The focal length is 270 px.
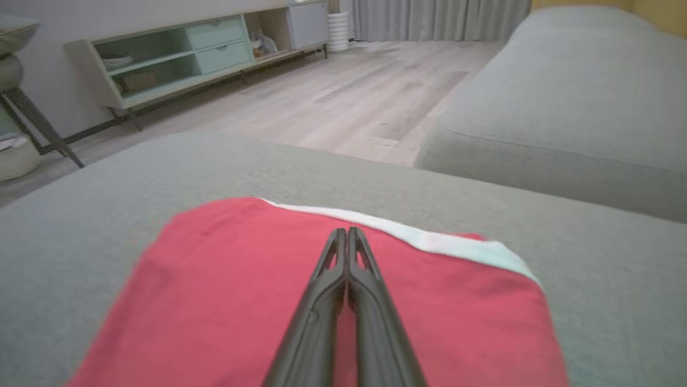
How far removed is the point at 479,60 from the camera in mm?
2058

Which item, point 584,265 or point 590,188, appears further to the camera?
point 590,188

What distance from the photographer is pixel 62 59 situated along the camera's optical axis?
1.389m

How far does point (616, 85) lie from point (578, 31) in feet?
2.024

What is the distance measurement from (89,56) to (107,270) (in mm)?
1871

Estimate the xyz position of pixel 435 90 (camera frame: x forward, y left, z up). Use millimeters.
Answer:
(1585, -552, 752)

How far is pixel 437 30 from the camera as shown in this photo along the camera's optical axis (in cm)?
292.3

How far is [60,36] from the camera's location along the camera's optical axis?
1353 millimetres

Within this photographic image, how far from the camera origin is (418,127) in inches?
47.40

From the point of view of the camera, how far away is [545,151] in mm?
342

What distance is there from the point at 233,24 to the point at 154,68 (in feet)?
1.996

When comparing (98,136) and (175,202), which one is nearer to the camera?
(175,202)

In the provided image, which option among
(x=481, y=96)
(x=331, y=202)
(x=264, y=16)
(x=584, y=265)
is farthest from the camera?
(x=264, y=16)

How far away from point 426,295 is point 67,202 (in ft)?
1.198

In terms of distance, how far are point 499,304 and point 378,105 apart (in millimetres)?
1518

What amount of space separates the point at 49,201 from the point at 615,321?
0.488 m

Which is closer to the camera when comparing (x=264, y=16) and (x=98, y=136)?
(x=98, y=136)

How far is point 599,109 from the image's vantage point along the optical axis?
0.351 m

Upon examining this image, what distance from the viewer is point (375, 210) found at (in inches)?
7.89

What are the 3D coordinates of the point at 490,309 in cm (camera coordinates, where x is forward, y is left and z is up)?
(10.8, -6.0, -3.9)

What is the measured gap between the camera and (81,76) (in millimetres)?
1477

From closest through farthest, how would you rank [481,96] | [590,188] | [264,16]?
[590,188], [481,96], [264,16]

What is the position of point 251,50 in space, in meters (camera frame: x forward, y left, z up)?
(1.958, 0.694, 1.234)
